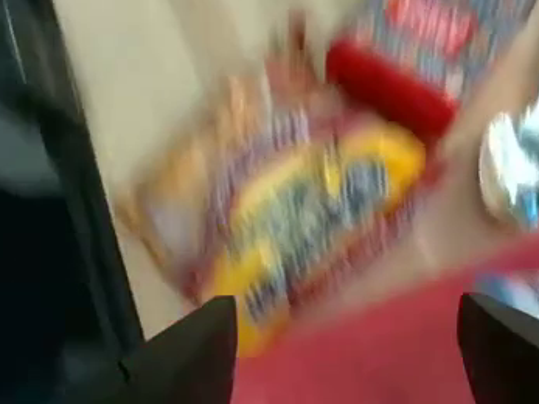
The spoon @ [525, 153]: left or right of the hand?
Answer: Right
Say the depth of the spoon @ [525, 153]. Measure in cm.
Answer: 23.1 cm
